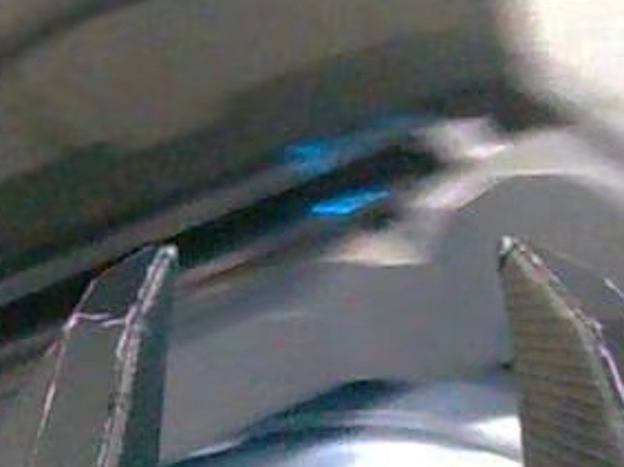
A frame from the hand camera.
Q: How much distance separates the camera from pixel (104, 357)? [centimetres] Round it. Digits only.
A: 8
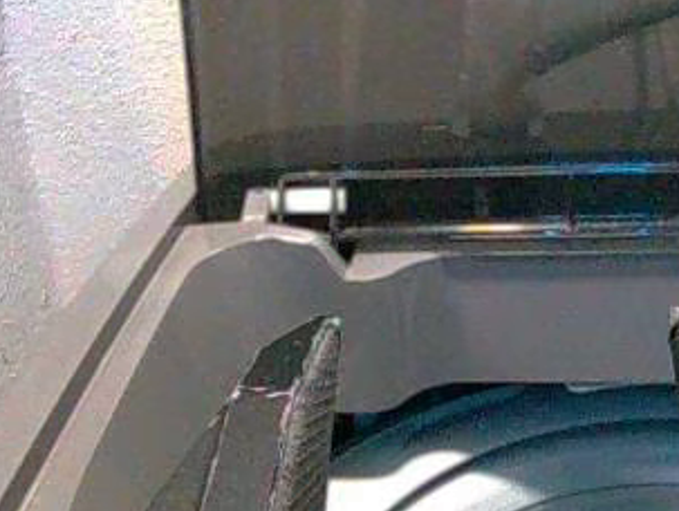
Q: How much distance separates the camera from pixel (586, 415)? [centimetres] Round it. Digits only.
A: 46
